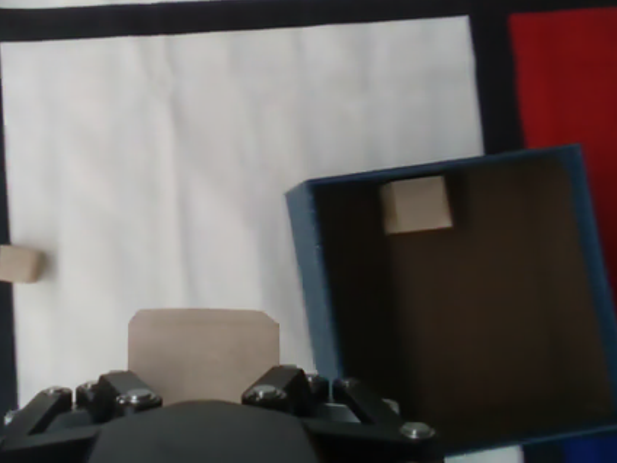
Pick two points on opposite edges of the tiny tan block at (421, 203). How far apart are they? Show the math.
True size ~ 3.5 cm
Endpoints: (384, 208), (447, 201)
Apparent size = sqrt((447 - 384)**2 + (208 - 201)**2) = 63 px
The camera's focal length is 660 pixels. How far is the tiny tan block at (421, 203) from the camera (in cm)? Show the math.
Depth = focal length * true size / apparent size = 660 * 3.5 / 63 = 36.7 cm
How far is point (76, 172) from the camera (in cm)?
39.9
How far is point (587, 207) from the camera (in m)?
0.338
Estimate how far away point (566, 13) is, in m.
0.422
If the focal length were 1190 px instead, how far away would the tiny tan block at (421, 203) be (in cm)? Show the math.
Depth = focal length * true size / apparent size = 1190 * 3.5 / 63 = 66.1 cm
